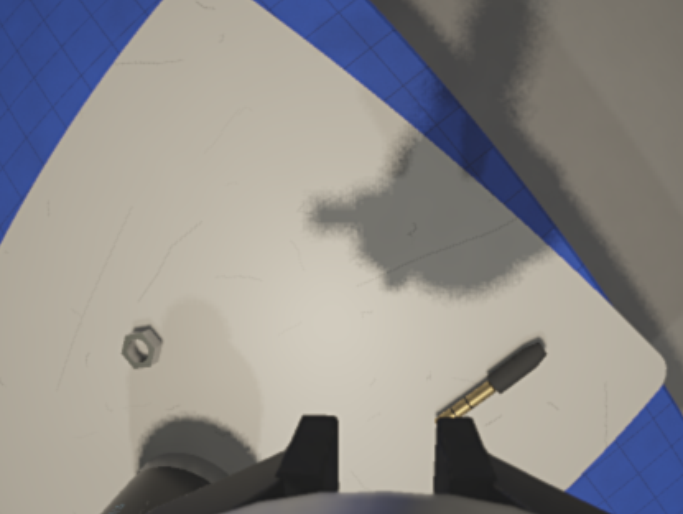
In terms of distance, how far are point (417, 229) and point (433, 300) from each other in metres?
0.031

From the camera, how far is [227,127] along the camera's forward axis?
220mm

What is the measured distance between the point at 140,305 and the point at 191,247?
38 millimetres

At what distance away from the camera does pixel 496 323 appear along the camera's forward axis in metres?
0.218

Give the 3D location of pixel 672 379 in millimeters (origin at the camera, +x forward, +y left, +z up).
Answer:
(797, -586, -220)

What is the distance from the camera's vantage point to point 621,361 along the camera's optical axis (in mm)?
215

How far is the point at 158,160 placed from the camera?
0.737ft

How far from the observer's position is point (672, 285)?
2.562 ft

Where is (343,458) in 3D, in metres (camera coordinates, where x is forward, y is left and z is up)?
(0.231, 0.000, -0.092)

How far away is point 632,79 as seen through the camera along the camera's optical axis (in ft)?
2.467

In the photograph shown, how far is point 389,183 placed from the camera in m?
0.216

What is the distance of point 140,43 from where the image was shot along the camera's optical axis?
0.721 ft
